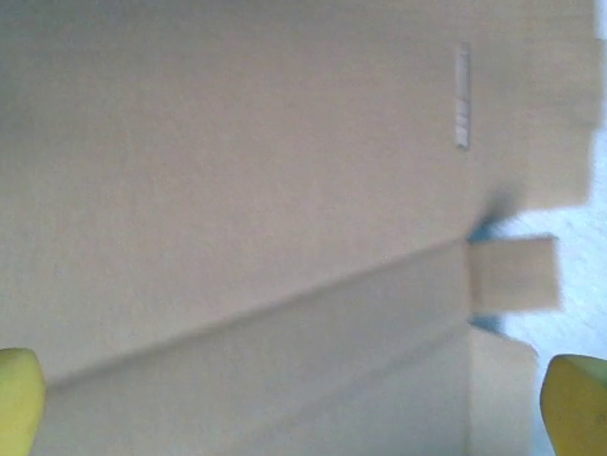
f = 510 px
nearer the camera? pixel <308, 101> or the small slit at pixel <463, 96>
pixel <308, 101>

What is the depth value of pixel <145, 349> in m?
0.180

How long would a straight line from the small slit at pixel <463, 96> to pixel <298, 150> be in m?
0.119

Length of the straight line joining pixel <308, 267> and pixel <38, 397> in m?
0.140

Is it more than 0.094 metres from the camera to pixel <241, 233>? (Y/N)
Y

